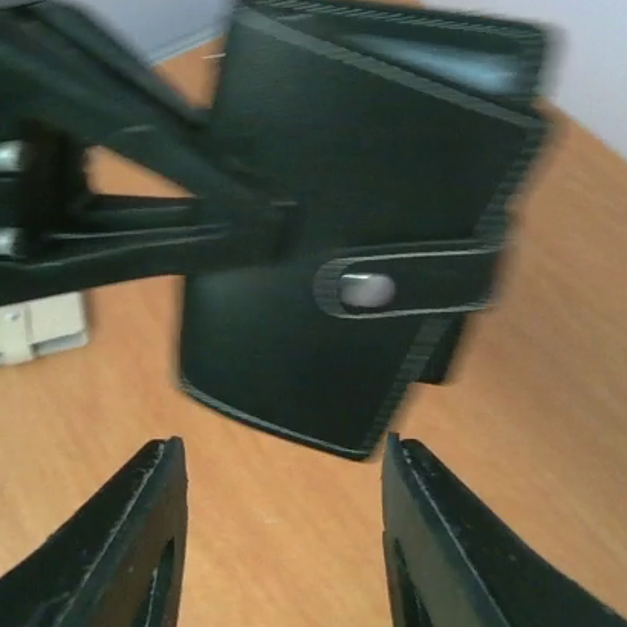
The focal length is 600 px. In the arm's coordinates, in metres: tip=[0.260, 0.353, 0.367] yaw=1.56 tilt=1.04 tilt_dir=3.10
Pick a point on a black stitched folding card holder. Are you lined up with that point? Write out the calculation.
Black stitched folding card holder: at (387, 116)
Where the gripper would land if lowered vertically: (256, 609)
Error right in the image ≈ 0.021 m
Error up in the image ≈ 0.073 m
Image right, in the arm's axes = (cos(yaw), sin(yaw)) = (cos(1.56), sin(1.56)) = (0.011, 1.000)
Image up, in the arm's axes = (-sin(yaw), cos(yaw)) = (-1.000, 0.011)
Move = error right × image right + error up × image up = 0.021 × (0.011, 1.000) + 0.073 × (-1.000, 0.011) = (-0.073, 0.022) m
Goal = tip + move = (0.260, 0.353) + (-0.073, 0.022) = (0.187, 0.375) m
Length of the move = √((-0.073)² + 0.022²) = 0.076 m
Lined up (within 0.02 m)? 0.076 ≥ 0.02, so no
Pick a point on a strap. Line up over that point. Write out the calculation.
Strap: at (395, 280)
Where the gripper would land if lowered vertically: (256, 609)
Error right in the image ≈ 0.026 m
Error up in the image ≈ 0.049 m
Image right, in the arm's axes = (cos(yaw), sin(yaw)) = (cos(1.56), sin(1.56)) = (0.011, 1.000)
Image up, in the arm's axes = (-sin(yaw), cos(yaw)) = (-1.000, 0.011)
Move = error right × image right + error up × image up = 0.026 × (0.011, 1.000) + 0.049 × (-1.000, 0.011) = (-0.049, 0.027) m
Goal = tip + move = (0.260, 0.353) + (-0.049, 0.027) = (0.211, 0.380) m
Length of the move = √((-0.049)² + 0.027²) = 0.056 m
Lined up before the move (within 0.02 m)? 0.056 ≥ 0.02, so no
